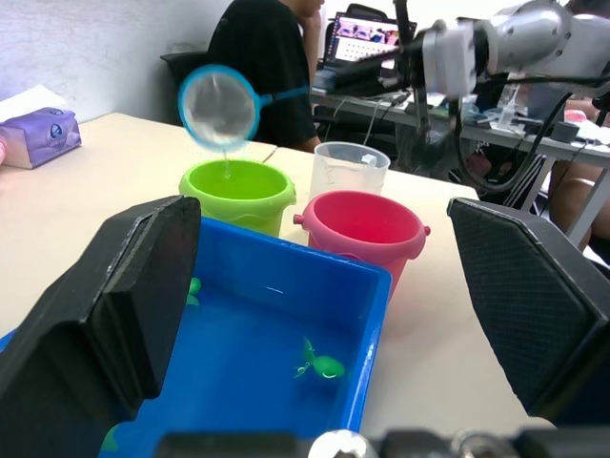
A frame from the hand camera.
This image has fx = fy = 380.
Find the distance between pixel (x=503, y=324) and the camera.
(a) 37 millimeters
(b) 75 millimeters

(b)

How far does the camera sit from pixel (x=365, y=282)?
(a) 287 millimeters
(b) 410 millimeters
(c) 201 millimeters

(a)

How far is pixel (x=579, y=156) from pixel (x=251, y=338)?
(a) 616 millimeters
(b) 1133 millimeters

(b)

